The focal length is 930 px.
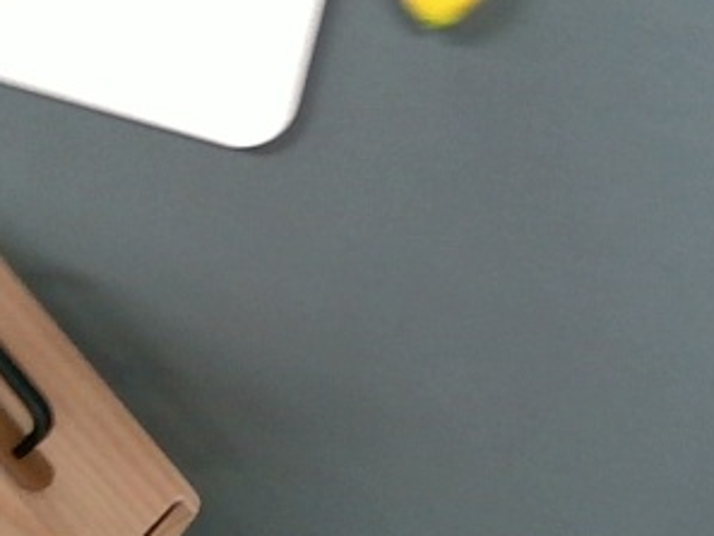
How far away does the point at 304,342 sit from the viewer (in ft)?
2.031

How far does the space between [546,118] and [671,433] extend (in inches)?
8.54

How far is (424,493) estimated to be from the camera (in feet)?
2.048

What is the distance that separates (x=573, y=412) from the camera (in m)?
0.596

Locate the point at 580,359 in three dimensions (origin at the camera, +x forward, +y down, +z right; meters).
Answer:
(0.589, 0.058, 0.143)

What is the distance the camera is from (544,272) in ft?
1.913

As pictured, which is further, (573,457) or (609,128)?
(573,457)

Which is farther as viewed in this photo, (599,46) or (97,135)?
(97,135)

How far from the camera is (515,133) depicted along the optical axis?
570 mm

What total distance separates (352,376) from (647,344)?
0.630 feet

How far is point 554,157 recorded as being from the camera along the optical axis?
0.569 meters

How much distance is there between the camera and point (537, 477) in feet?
1.996

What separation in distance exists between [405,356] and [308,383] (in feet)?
0.224

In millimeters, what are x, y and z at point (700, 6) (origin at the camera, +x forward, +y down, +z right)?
(538, -156, 204)

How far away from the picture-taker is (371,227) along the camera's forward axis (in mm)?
597

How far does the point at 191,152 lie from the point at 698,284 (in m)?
0.334

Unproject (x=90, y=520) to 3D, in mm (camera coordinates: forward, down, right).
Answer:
(538, 145, -152)

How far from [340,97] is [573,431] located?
26.2 cm

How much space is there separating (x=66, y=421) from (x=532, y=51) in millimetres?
366

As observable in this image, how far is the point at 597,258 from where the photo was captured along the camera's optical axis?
0.575 metres
